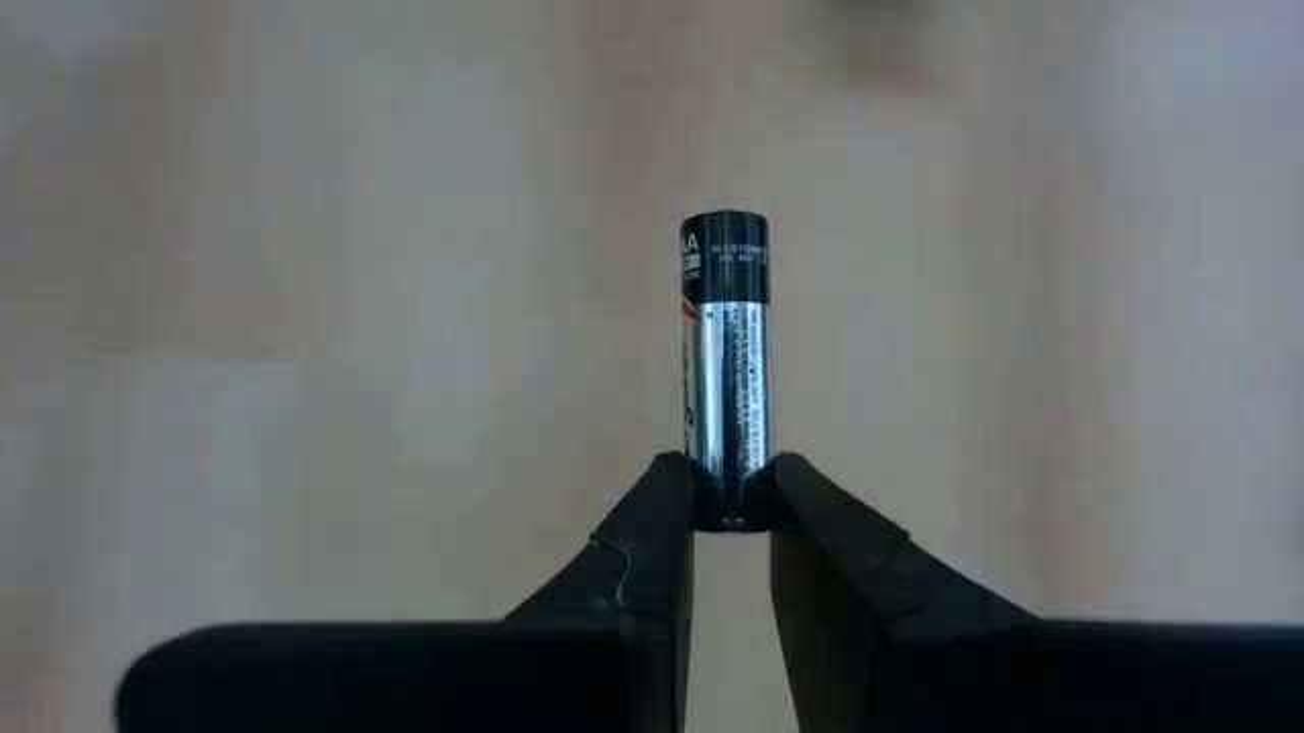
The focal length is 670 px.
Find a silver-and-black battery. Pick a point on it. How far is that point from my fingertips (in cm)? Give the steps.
Where the fingertips would meet: at (721, 484), depth ≈ 10.9 cm
Silver-and-black battery: at (728, 347), depth ≈ 9.7 cm
Ahead = object depth - fingertip depth = 9.7 - 10.9 = -1.2 cm
Right of the fingertips ≈ 0.0 cm
Down from the fingertips ≈ -2.2 cm
Total distance = √(ahead² + right² + down²) = √((-1.2)² + 0.0² + (-2.2)²) = 2.5 cm
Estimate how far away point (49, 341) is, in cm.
16.1
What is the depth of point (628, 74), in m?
0.189
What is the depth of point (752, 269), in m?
0.100
